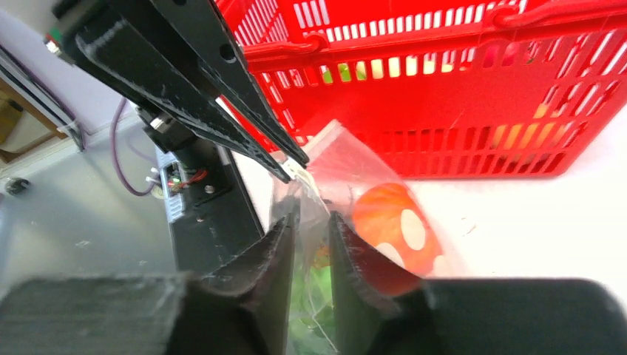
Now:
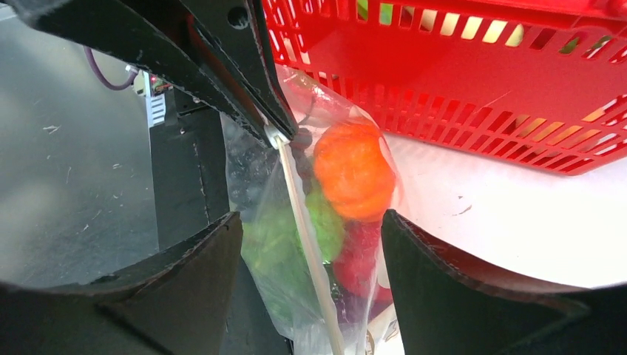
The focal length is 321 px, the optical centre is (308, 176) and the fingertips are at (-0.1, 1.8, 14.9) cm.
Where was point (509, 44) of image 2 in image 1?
[444, 71]
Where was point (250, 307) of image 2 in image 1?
out of view
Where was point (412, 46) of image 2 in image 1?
[377, 93]
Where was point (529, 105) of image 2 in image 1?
[485, 117]
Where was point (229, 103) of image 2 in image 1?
[238, 132]
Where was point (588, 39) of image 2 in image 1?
[498, 50]
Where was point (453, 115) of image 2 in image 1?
[429, 144]
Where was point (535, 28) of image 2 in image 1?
[456, 52]
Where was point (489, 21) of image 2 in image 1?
[422, 56]
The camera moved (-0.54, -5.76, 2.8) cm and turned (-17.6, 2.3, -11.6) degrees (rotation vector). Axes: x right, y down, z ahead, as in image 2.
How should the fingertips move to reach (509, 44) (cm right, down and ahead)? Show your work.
In image 1: (444, 71)
Lens distortion: small
With the camera's turn undone = (444, 71) rotated by (17.6, -2.3, 11.6) degrees = (479, -16)
Disparity in y = -16 − 44 = -60 px
Pixels from centre = -16 − 176 = -192 px
Depth = (focal length × move down − pixels from centre × move ahead) ÷ disparity = (321 × (-5.76) − (-192) × 2.8) ÷ (-60) = (-1848.96 − (-537.6)) ÷ (-60) = -1311.36 ÷ (-60) = 21.9 cm
Right of the camera ≈ 14.1 cm
Down from the camera ≈ -9.1 cm
From the fingertips = (right, down, depth) − fingertips = (14.1, -9.1, 21.9) − (-0.1, 1.8, 14.9) = (14.2, -10.9, 7.0) cm
Is that point where the fingertips would close? no
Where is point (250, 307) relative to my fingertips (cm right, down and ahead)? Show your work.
In image 1: out of view, so can't triangulate
Depth by eye ≈ 34.7 cm
Right of the camera = (x − centre x) × depth ÷ focal length = (250 − 308) × 34.7 ÷ 321 = -6.3 cm
Down from the camera = (y − centre y) × depth ÷ focal length = (307 − 176) × 34.7 ÷ 321 = 14.2 cm
From the fingertips = (right, down, depth) − fingertips = (-6.3, 14.2, 34.7) − (-0.1, 1.8, 14.9) = (-6.2, 12.4, 19.8) cm
Is that point where the fingertips would close? no
